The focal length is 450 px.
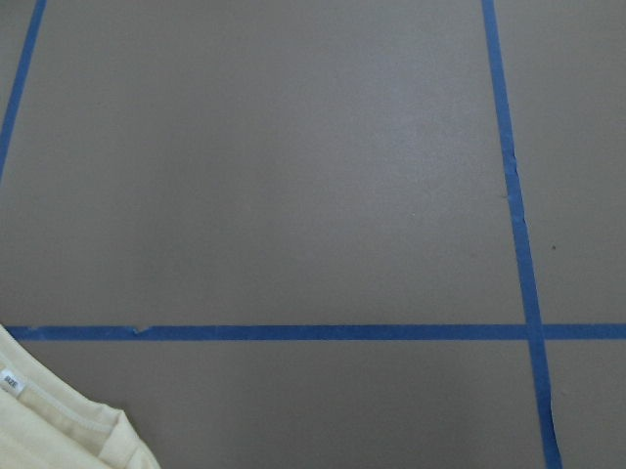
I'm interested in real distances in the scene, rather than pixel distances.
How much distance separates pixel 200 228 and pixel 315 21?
20.6 cm

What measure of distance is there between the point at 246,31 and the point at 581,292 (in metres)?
0.331

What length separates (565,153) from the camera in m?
0.335

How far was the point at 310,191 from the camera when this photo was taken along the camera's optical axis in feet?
1.108

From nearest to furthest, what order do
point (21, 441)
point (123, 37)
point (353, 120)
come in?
point (21, 441)
point (353, 120)
point (123, 37)

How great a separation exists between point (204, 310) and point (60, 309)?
104 mm

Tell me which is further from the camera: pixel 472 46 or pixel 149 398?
pixel 472 46

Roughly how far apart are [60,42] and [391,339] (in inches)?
14.93

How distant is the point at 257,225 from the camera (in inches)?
13.04

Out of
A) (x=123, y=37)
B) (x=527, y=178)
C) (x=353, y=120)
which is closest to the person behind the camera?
(x=527, y=178)

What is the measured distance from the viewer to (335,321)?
1.000 feet

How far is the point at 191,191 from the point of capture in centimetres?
34.4

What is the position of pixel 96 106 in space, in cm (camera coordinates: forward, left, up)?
(37.4, 18.0, 10.5)

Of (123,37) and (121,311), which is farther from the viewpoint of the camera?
(123,37)

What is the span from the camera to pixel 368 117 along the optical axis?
0.355 m

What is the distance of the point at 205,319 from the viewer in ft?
1.019

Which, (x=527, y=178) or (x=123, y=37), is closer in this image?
(x=527, y=178)

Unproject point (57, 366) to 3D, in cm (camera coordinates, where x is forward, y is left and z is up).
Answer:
(30.6, 17.4, -9.1)

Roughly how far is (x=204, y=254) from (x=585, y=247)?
10.47 inches

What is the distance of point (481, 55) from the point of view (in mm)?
368

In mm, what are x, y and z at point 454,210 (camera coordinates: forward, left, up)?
(326, -101, 16)

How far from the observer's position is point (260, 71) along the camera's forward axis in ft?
1.234

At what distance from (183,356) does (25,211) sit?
0.172 m
